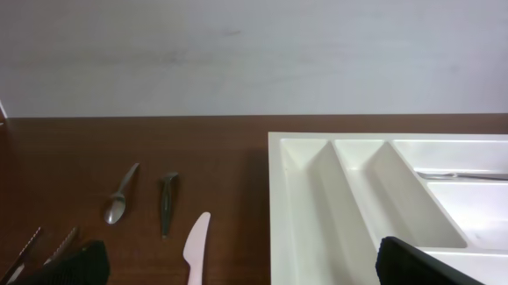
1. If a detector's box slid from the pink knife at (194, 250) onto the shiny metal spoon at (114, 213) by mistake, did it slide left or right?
left
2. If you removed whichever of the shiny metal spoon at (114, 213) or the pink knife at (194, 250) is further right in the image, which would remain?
the shiny metal spoon
